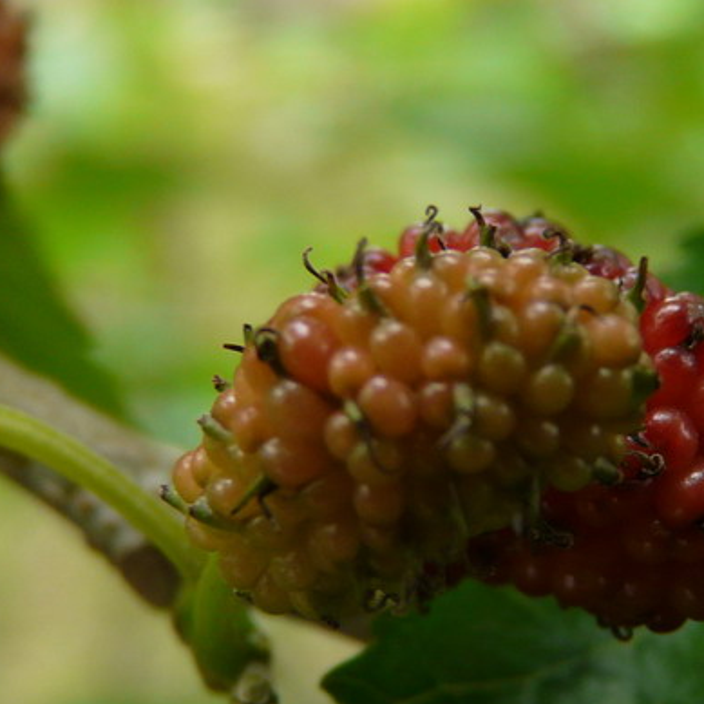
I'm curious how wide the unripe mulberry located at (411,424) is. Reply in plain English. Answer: The breadth of the unripe mulberry located at (411,424) is about 1.1 centimeters.
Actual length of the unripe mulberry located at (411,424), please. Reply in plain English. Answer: From one end to the other, the unripe mulberry located at (411,424) is roughly 1.7 centimeters.
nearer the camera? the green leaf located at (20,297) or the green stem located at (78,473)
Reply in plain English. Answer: Comparing the green leaf located at (20,297) and the green stem located at (78,473), the smaller distance from the camera belongs to the green stem.
